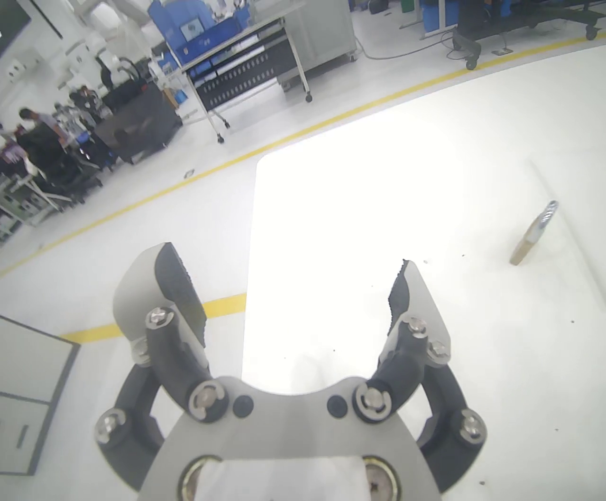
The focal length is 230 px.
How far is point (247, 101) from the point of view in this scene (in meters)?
2.95

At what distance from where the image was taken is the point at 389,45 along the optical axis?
235.5 cm

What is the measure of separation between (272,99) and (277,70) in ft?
1.93

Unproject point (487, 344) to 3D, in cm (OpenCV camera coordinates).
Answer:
(15.7, 8.0, 19.0)

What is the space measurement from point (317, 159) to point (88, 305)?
84.66 inches

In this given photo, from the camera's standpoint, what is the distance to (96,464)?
0.91 metres

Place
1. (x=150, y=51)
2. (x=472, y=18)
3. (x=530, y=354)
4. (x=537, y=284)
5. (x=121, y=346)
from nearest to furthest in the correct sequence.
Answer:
(x=530, y=354), (x=537, y=284), (x=121, y=346), (x=472, y=18), (x=150, y=51)

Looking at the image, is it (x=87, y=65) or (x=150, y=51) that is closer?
(x=87, y=65)

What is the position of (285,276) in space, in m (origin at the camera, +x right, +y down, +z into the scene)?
(-0.023, 0.033, 0.296)

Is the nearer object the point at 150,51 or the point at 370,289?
the point at 370,289

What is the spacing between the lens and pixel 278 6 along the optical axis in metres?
1.99

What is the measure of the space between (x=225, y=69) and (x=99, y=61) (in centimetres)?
194.1

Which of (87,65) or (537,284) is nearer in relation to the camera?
(537,284)

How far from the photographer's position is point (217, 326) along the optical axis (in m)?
1.13

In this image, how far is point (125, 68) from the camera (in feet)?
8.53

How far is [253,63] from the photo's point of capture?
202.3 cm

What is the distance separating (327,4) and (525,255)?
9.729ft

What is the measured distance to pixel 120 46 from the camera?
424.5 centimetres

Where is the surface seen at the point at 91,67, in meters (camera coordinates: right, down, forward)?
(-2.720, -2.354, 2.531)

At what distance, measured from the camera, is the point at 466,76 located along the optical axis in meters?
1.55

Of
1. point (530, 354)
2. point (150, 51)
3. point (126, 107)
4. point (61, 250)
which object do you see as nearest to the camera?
point (530, 354)

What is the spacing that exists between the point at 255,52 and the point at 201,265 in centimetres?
204.1

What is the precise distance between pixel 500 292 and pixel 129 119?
4144mm
